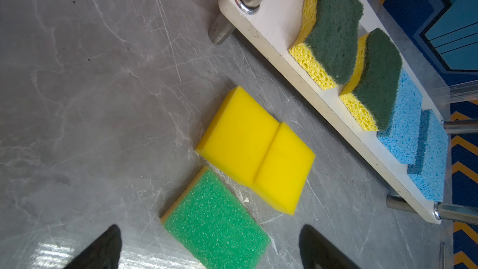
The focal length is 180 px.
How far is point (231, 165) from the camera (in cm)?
20.1
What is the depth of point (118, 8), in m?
0.189
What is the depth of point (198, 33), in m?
0.226
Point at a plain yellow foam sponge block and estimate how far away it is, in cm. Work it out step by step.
Position in the image: (253, 148)
Opposite edges: (238, 183), (283, 123)
Span in pixels = √((283 - 238)² + (183 - 123)²) = 75 px
Real span ≈ 9.2 cm
Depth = focal length × real span / span in pixels = 180 × 9.2 / 75 = 22.1 cm
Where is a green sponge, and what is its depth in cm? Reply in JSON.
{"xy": [207, 220], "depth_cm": 19.1}
